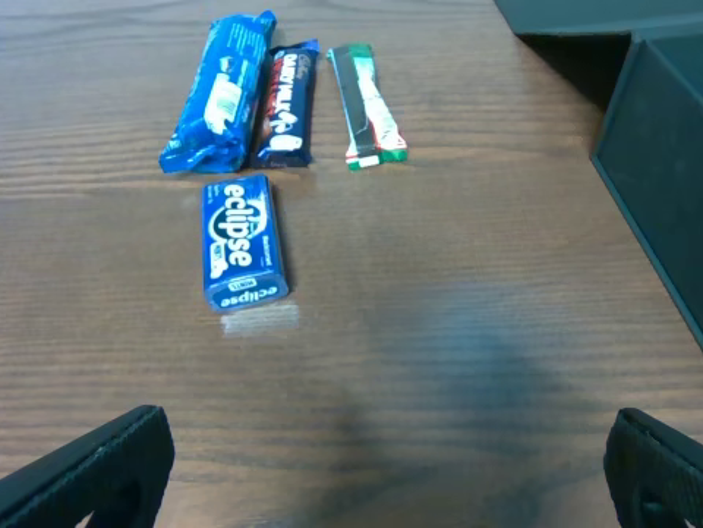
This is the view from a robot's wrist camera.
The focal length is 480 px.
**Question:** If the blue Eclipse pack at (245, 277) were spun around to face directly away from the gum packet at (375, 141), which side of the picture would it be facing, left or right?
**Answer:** left

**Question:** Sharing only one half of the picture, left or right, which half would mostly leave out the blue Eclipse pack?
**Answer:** right

